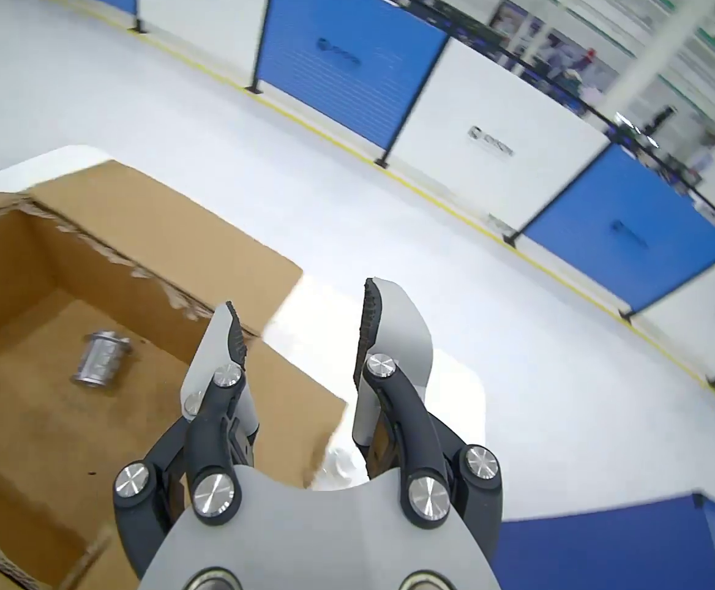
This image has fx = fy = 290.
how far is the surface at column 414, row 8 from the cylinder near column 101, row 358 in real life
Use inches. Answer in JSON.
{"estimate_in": 113.0}
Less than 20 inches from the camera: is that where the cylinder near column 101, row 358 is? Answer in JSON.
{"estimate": true}
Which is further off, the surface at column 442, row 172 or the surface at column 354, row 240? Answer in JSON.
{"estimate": "surface at column 442, row 172"}
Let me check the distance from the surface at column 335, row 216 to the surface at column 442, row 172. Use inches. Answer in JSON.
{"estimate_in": 53.0}
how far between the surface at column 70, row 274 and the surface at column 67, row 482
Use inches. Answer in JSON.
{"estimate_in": 9.2}
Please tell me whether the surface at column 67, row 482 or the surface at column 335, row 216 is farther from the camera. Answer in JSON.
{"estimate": "surface at column 335, row 216"}
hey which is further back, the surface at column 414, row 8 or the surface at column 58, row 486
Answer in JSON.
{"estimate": "surface at column 414, row 8"}
